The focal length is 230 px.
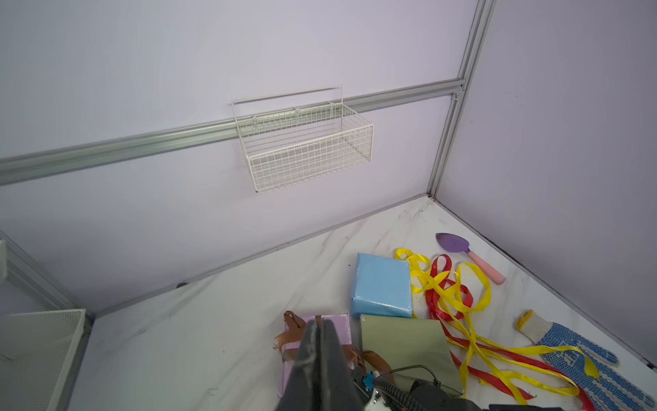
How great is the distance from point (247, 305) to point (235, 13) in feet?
1.998

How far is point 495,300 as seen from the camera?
59.8 cm

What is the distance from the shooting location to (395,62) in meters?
0.609

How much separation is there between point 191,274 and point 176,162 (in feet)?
1.139

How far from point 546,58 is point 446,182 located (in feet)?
1.447

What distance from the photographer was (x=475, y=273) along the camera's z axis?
0.660m

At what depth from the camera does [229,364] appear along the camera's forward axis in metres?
0.507

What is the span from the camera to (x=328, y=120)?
60.8 cm

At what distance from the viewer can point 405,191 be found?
927 millimetres

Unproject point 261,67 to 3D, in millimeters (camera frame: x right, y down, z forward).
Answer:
(-130, -266, 487)

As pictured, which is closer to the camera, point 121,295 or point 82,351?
point 82,351

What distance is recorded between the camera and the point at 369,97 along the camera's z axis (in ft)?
2.046

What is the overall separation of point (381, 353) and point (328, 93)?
0.557 metres

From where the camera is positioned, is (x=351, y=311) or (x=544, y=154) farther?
(x=544, y=154)

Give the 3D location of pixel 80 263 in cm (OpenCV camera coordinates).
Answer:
(-57.2, 13.4, 54.3)

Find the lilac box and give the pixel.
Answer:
[338, 327]

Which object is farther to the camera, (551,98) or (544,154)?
(544,154)

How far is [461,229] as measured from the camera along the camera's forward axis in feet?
2.603
